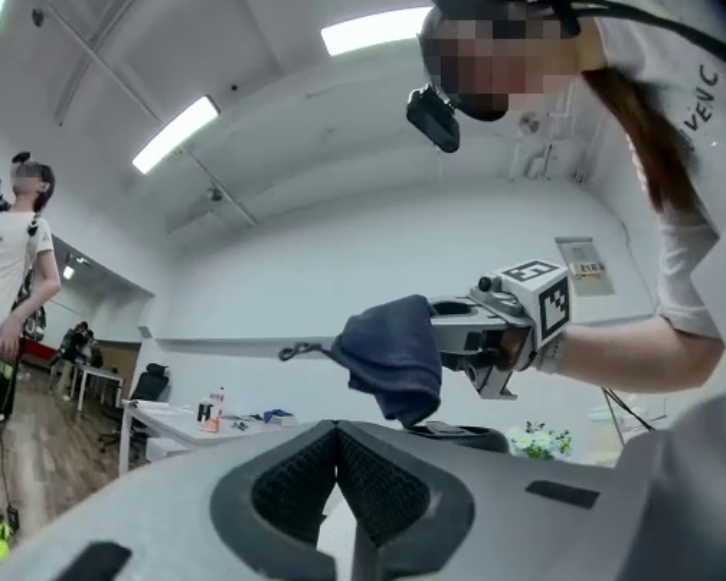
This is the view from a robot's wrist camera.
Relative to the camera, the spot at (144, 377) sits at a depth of 1.89 m.
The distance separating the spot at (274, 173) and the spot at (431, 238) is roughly 1.94 m.
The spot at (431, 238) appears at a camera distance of 1.93 m.
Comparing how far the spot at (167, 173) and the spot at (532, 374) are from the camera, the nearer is the spot at (532, 374).
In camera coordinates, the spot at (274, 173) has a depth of 2.35 m.
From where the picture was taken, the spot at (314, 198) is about 2.48 m away.
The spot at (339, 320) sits 1.78 m from the camera.
